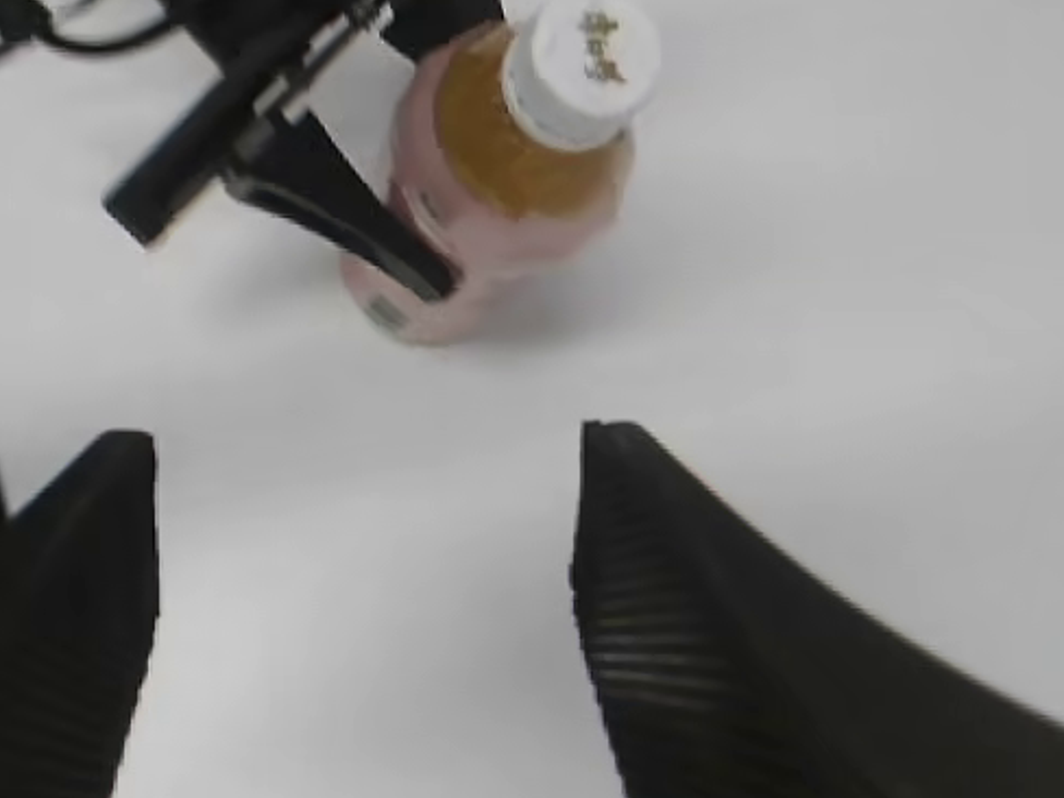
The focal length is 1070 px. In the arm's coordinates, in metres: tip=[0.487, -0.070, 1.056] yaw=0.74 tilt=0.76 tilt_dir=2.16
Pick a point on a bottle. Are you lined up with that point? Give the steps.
Bottle: at (506, 195)
Spot straight below the gripper: (250, 602)
Gap right in the picture ≈ 0.053 m
Gap up in the picture ≈ 0.089 m
Picture right, in the arm's axes = (cos(yaw), sin(yaw)) = (cos(0.74), sin(0.74)) = (0.738, 0.674)
Picture up, in the arm's axes = (-sin(yaw), cos(yaw)) = (-0.674, 0.738)
Move = gap right × picture right + gap up × picture up = 0.053 × (0.738, 0.674) + 0.089 × (-0.674, 0.738) = (-0.021, 0.101) m
New position = tip + move = (0.487, -0.070) + (-0.021, 0.101) = (0.466, 0.031) m
Distance to move = √((-0.021)² + 0.101²) = 0.103 m
Lined up (within 0.02 m)? 0.103 ≥ 0.02, so no
